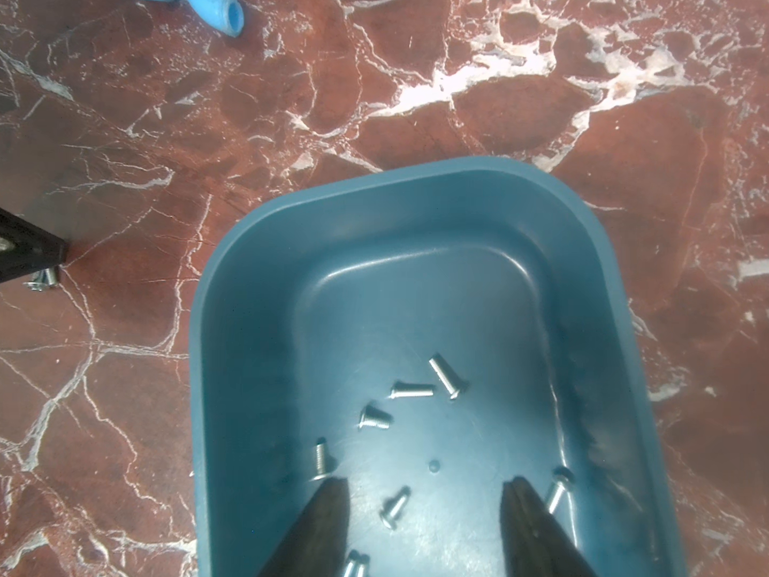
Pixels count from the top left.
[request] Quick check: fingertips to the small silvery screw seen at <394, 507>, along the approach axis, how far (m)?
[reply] ~0.058 metres
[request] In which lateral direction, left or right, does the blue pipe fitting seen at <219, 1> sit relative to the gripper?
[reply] left
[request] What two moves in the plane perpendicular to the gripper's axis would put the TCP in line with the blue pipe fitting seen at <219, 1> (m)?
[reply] 0.127 metres left, 0.137 metres up
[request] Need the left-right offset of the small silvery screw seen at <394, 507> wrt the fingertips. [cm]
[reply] 1.6 centimetres left
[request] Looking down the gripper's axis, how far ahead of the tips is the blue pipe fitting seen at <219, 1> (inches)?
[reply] ~8.1 inches
